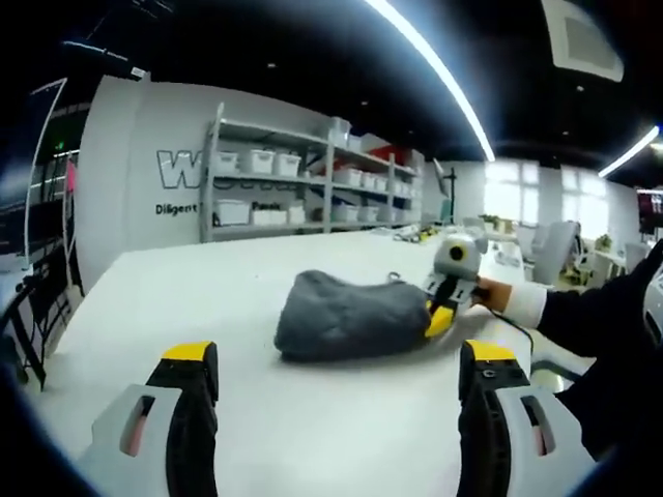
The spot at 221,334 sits 28.3 centimetres from the camera.
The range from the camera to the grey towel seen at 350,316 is 24.7 centimetres.
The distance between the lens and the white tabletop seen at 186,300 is 37.2 centimetres.
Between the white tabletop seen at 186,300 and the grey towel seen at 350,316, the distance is 35.0 centimetres.
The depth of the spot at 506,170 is 412.0 centimetres.
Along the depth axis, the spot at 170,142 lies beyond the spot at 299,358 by 153.0 centimetres.
